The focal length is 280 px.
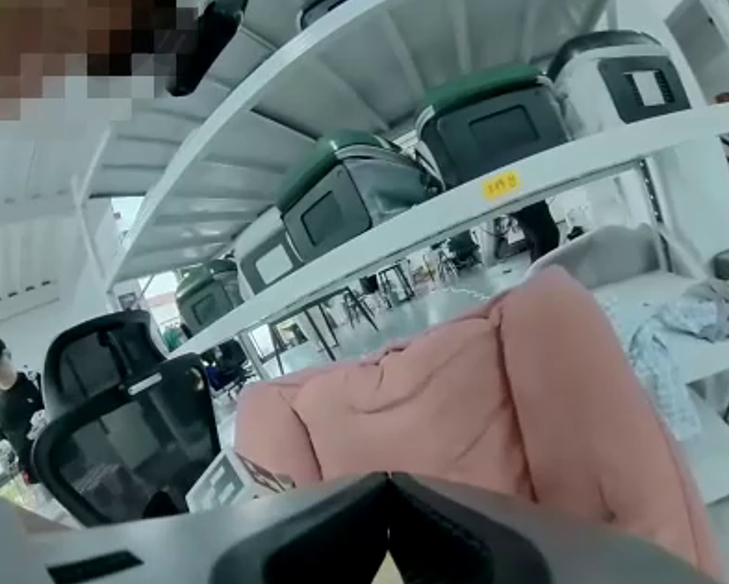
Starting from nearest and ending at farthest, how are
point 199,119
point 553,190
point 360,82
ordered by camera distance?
1. point 553,190
2. point 360,82
3. point 199,119

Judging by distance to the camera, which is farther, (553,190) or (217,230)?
(217,230)

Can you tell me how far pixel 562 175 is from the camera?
1.138 feet

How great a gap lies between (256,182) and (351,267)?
0.67 metres

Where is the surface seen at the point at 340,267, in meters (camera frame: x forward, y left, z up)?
(0.523, 0.045, 0.045)

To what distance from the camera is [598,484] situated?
19.1cm

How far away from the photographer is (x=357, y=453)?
15.51 inches

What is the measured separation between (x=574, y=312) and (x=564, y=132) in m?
0.38

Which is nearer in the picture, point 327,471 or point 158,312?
point 327,471

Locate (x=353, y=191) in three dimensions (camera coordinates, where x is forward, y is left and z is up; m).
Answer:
(0.540, 0.023, 0.193)

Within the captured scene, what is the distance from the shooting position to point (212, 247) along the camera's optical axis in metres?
1.34

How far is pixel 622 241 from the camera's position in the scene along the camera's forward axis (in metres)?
0.74

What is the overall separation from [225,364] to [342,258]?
434.4 centimetres

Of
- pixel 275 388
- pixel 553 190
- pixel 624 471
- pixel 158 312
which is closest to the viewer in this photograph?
pixel 624 471

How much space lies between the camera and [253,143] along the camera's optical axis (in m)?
0.74

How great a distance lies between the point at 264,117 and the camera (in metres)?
0.64

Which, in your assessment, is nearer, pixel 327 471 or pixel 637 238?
pixel 327 471

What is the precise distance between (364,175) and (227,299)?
66.6 centimetres

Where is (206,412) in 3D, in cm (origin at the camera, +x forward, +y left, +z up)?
(68.3, 44.3, -31.6)

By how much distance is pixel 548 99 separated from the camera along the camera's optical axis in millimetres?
430

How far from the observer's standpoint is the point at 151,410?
1.686ft

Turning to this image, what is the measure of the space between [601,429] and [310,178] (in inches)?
25.57

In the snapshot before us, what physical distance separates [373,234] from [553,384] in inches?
14.19
